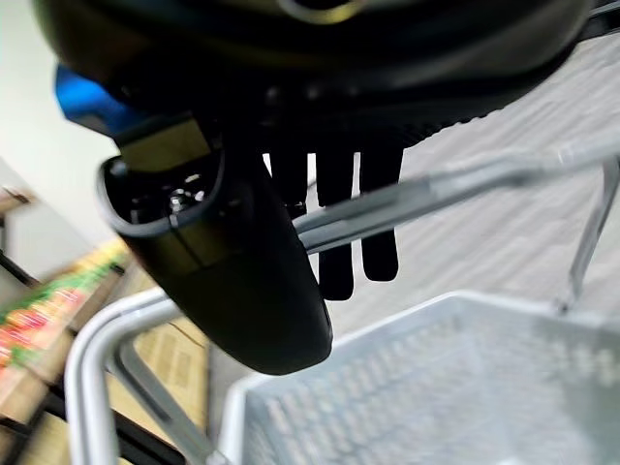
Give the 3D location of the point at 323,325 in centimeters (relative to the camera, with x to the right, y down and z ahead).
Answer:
(0.4, 2.4, 8.4)

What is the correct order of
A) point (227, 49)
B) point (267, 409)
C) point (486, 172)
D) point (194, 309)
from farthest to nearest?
point (267, 409), point (486, 172), point (194, 309), point (227, 49)

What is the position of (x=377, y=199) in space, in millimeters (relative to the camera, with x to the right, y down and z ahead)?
(22, -14, 94)

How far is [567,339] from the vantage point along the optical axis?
0.694ft

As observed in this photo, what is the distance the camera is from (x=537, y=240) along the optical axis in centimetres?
92.7

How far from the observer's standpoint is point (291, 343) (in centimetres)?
7.8

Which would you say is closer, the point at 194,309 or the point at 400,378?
the point at 194,309

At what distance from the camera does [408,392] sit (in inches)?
11.52

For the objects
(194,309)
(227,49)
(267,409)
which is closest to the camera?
(227,49)

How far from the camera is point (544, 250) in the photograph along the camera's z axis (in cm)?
88.7

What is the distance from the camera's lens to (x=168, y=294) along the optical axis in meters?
0.065

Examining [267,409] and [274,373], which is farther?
[267,409]

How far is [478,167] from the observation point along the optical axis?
3.90 inches

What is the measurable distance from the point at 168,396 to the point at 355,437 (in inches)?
8.94

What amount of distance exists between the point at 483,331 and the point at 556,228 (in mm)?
897

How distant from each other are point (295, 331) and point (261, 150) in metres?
0.046

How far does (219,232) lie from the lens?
57 mm

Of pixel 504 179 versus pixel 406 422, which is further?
pixel 406 422

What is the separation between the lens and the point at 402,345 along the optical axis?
291 mm

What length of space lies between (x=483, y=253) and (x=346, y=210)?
1092mm

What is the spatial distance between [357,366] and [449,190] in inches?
9.40

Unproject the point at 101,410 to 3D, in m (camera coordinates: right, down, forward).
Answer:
(-0.069, 0.056, 0.097)

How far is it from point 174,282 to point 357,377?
27.0 cm
